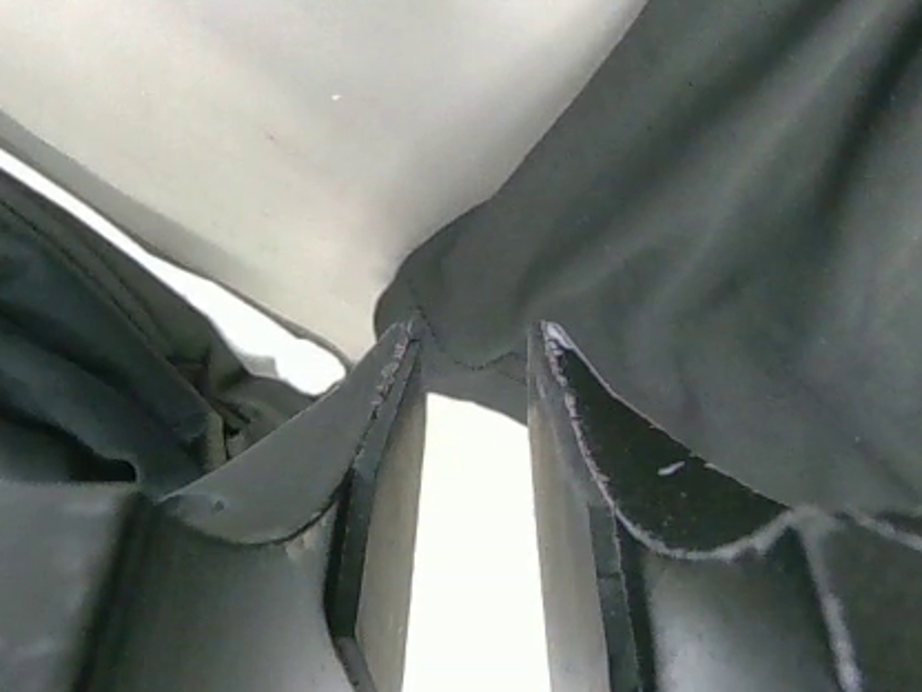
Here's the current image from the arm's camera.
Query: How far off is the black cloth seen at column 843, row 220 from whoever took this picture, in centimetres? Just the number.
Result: 16.5
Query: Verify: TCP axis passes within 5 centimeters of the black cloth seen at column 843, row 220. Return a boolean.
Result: False
